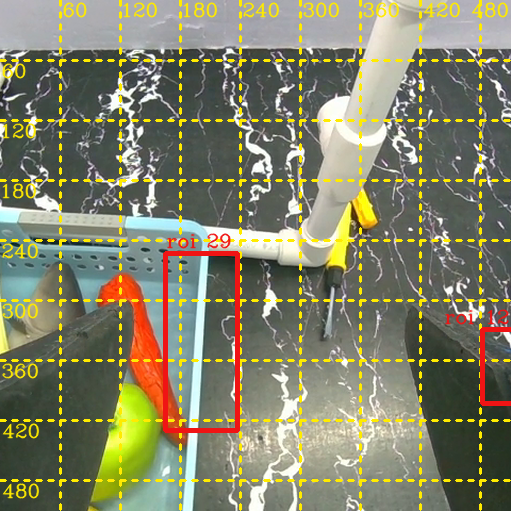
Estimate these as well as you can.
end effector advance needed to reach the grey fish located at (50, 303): 117 millimeters
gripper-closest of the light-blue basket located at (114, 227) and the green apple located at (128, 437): the green apple
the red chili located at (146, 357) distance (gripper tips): 234 millimeters
